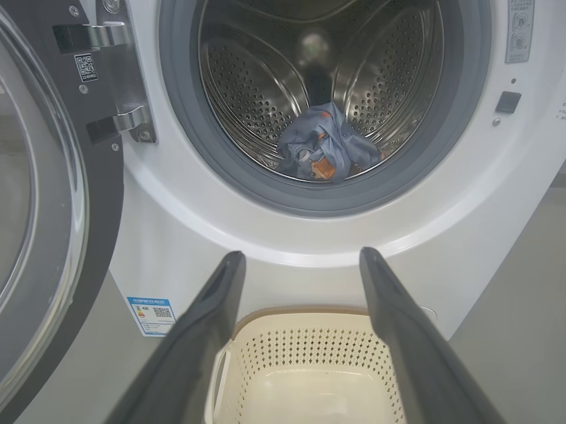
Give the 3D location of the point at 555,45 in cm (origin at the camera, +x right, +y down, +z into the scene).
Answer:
(25.0, -15.4, 22.6)

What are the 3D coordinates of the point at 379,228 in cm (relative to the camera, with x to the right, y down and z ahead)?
(12.8, 2.3, 37.0)

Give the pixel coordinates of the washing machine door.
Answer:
(10,194)

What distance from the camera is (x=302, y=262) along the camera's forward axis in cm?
39.5

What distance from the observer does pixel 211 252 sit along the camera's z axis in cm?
38.3

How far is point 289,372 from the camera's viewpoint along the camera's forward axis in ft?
1.572

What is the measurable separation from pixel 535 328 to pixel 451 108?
53.2cm

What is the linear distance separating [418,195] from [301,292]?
21.4 centimetres

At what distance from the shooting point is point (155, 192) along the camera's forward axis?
1.111ft

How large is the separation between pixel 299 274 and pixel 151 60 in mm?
300

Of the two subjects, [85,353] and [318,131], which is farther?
[85,353]

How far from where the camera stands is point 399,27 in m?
0.472

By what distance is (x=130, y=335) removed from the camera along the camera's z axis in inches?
20.97

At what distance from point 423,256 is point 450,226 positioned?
0.187 feet

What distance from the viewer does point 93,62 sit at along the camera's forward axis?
22.9 cm

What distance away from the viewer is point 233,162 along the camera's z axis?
325 mm

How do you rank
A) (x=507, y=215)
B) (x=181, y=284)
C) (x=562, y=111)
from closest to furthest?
(x=562, y=111) → (x=507, y=215) → (x=181, y=284)

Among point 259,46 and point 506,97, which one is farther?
point 259,46
